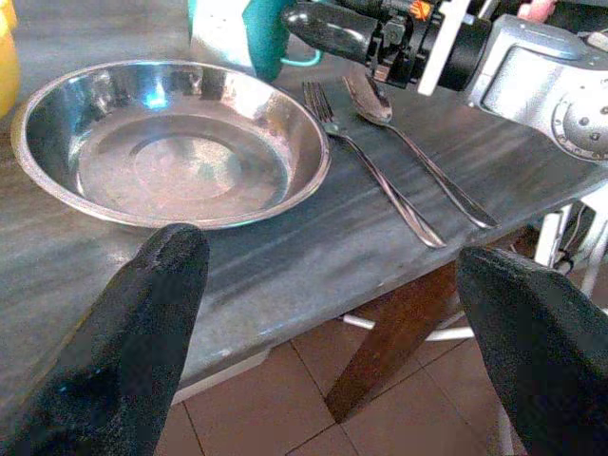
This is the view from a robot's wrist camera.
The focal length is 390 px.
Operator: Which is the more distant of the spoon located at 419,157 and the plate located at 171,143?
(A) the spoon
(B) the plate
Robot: A
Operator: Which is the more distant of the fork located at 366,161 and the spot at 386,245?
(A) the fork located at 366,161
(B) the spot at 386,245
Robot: A
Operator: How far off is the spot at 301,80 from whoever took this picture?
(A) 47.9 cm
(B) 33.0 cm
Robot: B
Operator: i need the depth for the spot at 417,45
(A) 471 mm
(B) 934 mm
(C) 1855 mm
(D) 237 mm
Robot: D
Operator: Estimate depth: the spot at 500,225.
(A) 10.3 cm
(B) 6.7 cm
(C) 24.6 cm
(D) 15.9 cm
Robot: C
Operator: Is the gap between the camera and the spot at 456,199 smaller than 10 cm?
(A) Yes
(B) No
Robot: B
